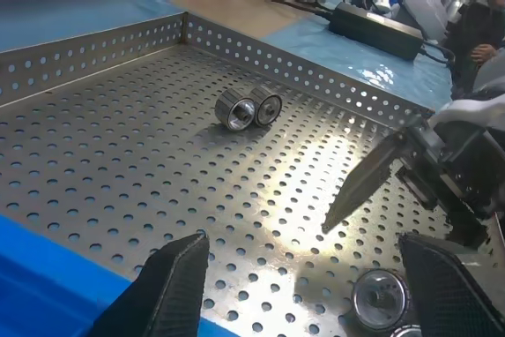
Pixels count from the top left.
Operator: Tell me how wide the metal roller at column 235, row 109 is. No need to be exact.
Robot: approximately 4 cm
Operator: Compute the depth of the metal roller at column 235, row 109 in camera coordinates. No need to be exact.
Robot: approximately 33 cm
